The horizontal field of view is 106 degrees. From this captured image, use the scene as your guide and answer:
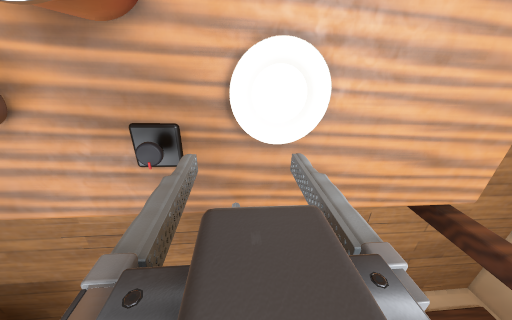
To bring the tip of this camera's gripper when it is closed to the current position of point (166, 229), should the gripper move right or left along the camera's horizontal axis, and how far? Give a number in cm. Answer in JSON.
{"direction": "left", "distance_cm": 3.3}

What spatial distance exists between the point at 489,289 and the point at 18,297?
478.3 centimetres

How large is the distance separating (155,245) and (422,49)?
0.489m

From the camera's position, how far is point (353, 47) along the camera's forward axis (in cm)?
33.3

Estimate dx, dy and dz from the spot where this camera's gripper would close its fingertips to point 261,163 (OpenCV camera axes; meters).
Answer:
(0.021, 0.005, 0.243)

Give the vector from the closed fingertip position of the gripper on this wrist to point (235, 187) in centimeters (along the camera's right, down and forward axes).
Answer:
(-3.6, 5.9, 26.3)

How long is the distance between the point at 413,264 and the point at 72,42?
295.4 centimetres

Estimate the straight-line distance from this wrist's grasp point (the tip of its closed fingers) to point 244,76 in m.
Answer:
0.208

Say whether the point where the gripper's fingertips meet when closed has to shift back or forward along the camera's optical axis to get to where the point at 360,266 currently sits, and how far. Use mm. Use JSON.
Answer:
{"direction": "back", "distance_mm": 109}

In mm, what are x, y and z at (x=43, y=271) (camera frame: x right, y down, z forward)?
(-1804, 946, 1636)

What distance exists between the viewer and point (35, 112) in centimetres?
33.1

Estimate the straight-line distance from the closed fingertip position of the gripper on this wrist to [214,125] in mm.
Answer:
222

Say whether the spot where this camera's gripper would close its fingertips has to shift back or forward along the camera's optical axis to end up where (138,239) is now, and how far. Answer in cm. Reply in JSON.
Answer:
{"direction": "back", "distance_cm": 9.0}

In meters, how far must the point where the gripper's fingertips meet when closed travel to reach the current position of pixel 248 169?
0.247

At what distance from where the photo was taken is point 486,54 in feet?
1.176

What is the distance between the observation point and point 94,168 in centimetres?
38.3

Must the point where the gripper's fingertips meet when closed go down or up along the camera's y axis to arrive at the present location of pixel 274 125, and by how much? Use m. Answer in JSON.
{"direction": "up", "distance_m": 0.068}

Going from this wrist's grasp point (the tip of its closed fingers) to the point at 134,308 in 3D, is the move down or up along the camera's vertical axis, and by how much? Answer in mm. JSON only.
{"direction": "down", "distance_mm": 34}

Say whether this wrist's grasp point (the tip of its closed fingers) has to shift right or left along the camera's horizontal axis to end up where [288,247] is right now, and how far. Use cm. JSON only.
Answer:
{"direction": "right", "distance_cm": 1.6}

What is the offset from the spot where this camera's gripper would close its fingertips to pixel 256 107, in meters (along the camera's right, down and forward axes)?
(0.010, -0.099, 0.188)
